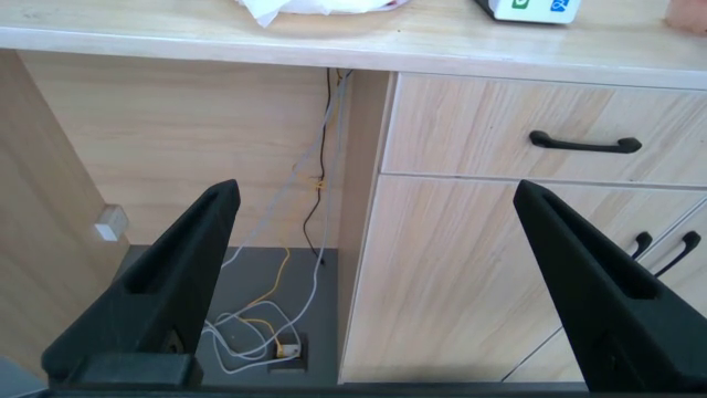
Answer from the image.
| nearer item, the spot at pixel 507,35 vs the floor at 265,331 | spot at pixel 507,35 |
